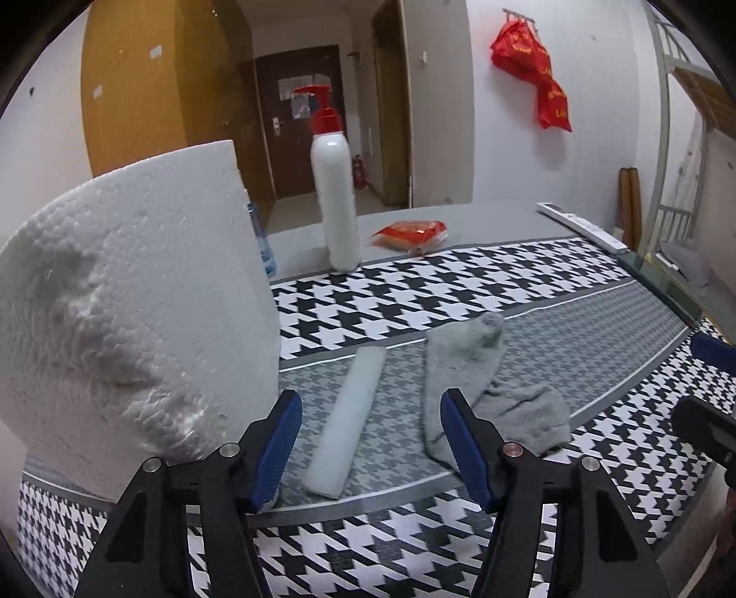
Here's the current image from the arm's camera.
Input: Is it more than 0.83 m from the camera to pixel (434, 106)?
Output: Yep.
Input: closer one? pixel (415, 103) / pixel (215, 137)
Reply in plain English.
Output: Pixel (215, 137) is in front.
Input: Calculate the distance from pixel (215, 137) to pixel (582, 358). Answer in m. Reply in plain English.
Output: That's roughly 1.814 m.
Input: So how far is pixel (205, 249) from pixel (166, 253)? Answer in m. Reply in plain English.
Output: ~0.028 m
